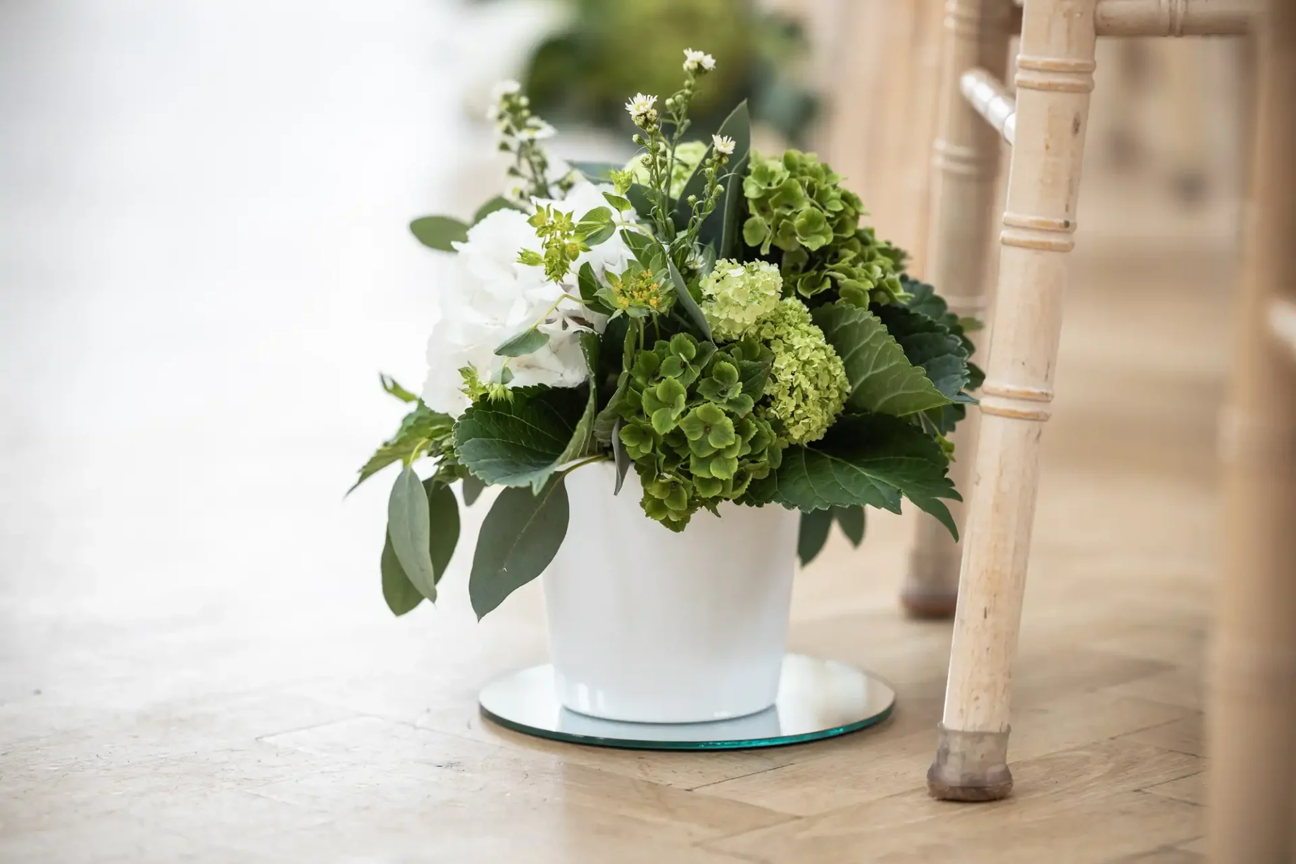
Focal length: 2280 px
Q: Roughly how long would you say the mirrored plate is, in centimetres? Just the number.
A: 20.9
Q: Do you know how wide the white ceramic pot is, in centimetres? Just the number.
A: 12.3
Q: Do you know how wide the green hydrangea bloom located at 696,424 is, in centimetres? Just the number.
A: 8.8
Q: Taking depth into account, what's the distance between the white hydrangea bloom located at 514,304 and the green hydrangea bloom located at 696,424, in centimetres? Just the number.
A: 10.6
